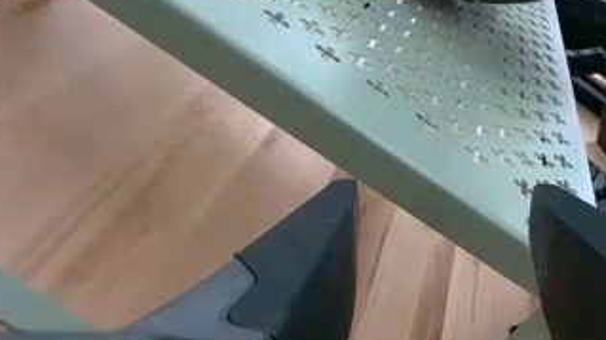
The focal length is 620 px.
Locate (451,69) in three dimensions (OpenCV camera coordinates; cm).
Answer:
(4.9, -3.3, 19.8)

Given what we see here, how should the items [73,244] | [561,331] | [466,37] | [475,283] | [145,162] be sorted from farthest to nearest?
[475,283] > [145,162] > [73,244] > [466,37] > [561,331]

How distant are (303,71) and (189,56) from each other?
2.7 cm

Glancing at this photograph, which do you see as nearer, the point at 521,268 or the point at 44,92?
the point at 521,268

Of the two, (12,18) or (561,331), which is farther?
(12,18)

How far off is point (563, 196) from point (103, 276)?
0.686ft

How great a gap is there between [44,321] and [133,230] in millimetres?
57

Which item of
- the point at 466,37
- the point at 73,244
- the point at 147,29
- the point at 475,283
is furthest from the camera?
the point at 475,283

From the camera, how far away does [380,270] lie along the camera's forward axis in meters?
0.34

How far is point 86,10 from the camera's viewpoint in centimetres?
37.4

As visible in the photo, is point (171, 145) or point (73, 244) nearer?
point (73, 244)

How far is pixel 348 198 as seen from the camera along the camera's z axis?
3.86 inches

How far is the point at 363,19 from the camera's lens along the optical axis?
189mm

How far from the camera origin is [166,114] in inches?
13.54

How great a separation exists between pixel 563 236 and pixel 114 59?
31.0 cm

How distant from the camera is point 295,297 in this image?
6.6 cm

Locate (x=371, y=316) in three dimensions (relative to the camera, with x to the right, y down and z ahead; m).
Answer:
(0.035, 0.072, 0.311)

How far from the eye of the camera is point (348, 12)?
18.7 centimetres

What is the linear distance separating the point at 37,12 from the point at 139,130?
0.307 feet

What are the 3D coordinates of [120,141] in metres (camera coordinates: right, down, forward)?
(-0.087, -0.015, 0.316)

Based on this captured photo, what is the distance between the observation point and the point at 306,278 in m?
0.07

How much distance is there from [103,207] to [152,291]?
0.148 feet

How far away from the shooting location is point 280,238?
0.08 meters
